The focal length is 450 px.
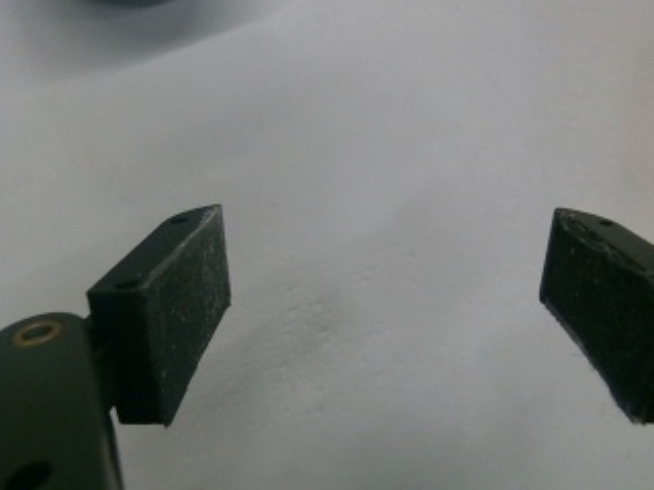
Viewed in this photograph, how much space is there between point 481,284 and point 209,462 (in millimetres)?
104

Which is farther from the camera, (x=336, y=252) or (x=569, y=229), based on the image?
(x=336, y=252)

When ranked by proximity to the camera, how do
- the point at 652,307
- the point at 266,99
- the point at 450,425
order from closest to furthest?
the point at 652,307
the point at 450,425
the point at 266,99

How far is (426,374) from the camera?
0.463ft

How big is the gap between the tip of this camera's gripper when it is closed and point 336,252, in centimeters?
5.0

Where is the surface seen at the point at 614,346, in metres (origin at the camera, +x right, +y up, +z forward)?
(0.054, -0.019, 0.079)

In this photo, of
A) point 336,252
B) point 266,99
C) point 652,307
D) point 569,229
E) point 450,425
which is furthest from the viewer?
point 266,99

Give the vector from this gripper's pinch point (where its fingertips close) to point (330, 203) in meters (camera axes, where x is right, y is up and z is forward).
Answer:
(-0.011, 0.011, 0.056)

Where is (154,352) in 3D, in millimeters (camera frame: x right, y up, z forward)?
(-28, -18, 75)

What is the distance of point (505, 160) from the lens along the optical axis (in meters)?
0.18

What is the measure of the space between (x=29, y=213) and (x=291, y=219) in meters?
0.09

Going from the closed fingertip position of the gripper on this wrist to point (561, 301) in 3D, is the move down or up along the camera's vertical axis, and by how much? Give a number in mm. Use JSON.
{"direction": "down", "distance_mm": 17}

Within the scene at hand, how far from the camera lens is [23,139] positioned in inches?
6.47

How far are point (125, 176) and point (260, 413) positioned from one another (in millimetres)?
95

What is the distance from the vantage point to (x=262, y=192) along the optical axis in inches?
6.41

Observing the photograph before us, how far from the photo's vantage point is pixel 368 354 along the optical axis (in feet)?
0.47

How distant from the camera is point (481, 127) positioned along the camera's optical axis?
183mm

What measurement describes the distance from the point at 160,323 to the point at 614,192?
180 millimetres

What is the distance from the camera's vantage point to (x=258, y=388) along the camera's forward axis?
13.6cm

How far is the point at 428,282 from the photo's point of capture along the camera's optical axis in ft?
0.50

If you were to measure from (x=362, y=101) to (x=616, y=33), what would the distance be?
14.2 centimetres

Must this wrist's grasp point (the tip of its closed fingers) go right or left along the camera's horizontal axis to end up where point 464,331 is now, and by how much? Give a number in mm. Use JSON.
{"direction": "right", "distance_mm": 35}

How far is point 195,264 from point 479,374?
0.328 ft

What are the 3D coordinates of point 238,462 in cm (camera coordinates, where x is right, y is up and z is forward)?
(-2.5, -6.2, 12.8)

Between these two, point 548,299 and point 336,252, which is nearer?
point 548,299

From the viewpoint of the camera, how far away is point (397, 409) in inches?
5.37
